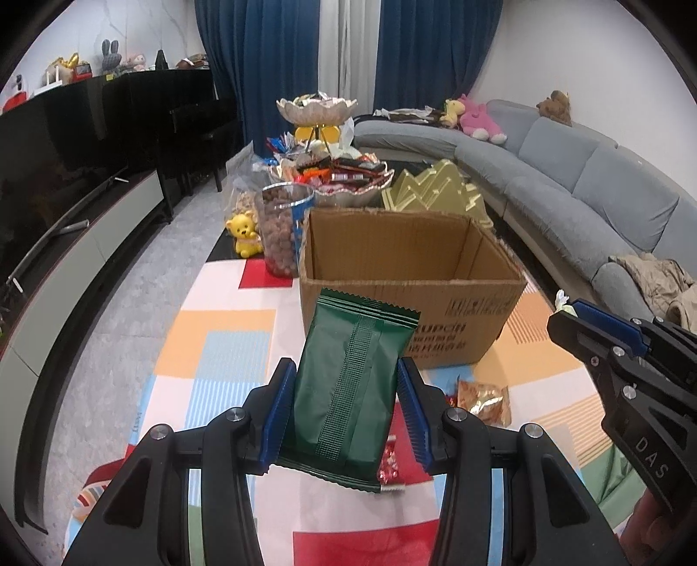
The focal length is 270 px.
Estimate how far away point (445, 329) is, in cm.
26.9
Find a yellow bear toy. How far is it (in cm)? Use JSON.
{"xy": [240, 227], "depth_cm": 46.1}
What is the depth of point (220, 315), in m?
0.39
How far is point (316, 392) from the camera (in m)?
0.11
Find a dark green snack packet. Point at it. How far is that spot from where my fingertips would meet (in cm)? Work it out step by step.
Where the fingertips would meet: pixel (345, 365), depth ≈ 13.1 cm
Dark green snack packet: pixel (340, 421), depth ≈ 10.1 cm
Ahead = object depth - fingertip depth = 10.1 - 13.1 = -3.0 cm
Right of the fingertips ≈ -0.2 cm
Down from the fingertips ≈ 1.7 cm
Straight-line distance = √(ahead² + right² + down²) = √((-3.0)² + (-0.2)² + 1.7²) = 3.5 cm
